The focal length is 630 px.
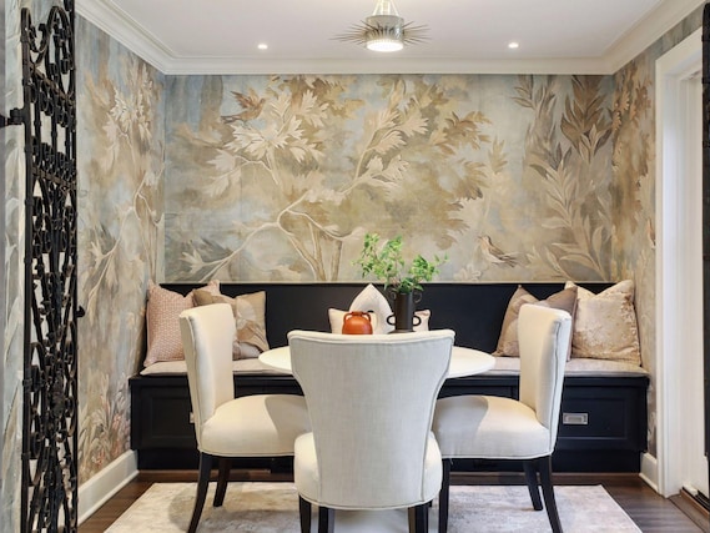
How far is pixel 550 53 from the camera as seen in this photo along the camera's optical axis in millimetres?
4146

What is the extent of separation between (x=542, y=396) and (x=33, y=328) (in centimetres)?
218

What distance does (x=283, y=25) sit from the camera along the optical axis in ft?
12.0

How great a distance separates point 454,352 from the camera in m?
3.14

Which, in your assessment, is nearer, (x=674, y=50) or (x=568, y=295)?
(x=674, y=50)

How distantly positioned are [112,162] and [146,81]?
800 millimetres

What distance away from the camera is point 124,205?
3693 mm

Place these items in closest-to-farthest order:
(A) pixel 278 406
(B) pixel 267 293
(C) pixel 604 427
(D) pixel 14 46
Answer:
1. (D) pixel 14 46
2. (A) pixel 278 406
3. (C) pixel 604 427
4. (B) pixel 267 293

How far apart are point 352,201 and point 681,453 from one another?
8.34 ft

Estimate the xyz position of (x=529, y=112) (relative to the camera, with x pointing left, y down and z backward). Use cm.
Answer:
(-122, -107, -436)

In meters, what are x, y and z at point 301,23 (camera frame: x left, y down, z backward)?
(0.31, -1.41, -3.62)

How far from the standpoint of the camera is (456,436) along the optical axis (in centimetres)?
274

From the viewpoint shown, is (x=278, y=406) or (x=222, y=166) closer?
(x=278, y=406)

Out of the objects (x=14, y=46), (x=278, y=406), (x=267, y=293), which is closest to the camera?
(x=14, y=46)

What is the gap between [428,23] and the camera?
11.9 ft

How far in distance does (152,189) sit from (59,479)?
299 cm

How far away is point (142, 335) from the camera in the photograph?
3.93m

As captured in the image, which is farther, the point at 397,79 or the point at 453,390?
the point at 397,79

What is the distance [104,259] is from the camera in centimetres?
339

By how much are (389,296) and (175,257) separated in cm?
154

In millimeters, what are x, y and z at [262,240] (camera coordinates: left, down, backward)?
(650, -184, -4410)

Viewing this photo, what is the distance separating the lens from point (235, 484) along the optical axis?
3.53m

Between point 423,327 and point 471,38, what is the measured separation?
1850 mm
